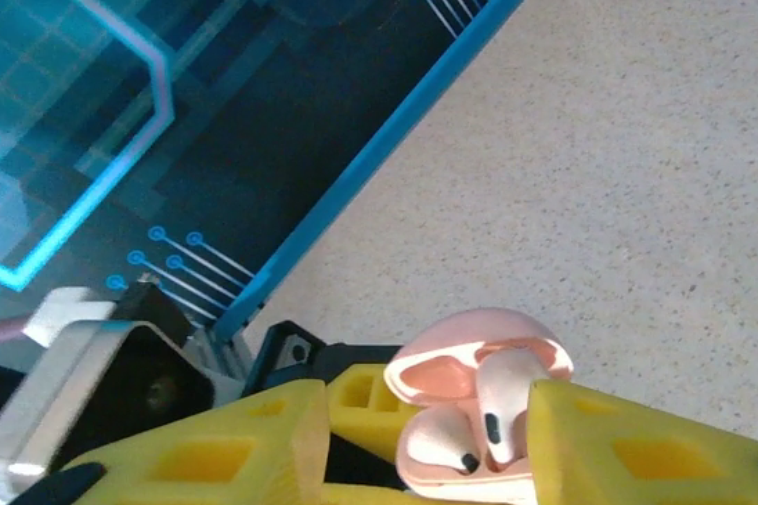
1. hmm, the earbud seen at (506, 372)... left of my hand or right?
right
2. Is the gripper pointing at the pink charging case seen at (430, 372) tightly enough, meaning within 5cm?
yes
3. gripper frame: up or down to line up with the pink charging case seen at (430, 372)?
down
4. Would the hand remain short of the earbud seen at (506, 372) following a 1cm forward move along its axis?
yes
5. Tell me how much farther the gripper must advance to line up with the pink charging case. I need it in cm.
3.4cm
